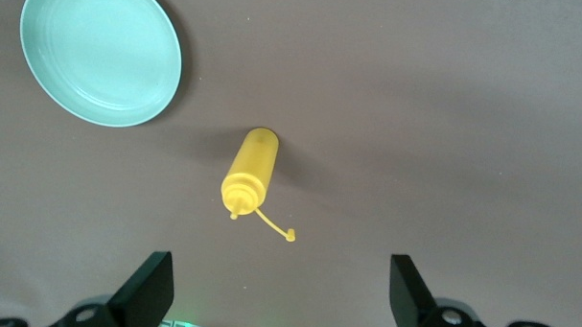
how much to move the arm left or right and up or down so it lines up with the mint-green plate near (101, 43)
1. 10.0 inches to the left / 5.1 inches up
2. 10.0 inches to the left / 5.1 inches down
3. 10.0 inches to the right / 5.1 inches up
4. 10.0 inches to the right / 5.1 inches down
1
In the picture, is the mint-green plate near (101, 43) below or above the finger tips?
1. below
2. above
2
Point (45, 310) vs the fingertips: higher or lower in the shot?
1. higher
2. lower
2
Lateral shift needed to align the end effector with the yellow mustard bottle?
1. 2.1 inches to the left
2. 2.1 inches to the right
1
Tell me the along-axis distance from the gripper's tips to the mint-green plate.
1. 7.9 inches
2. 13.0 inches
2
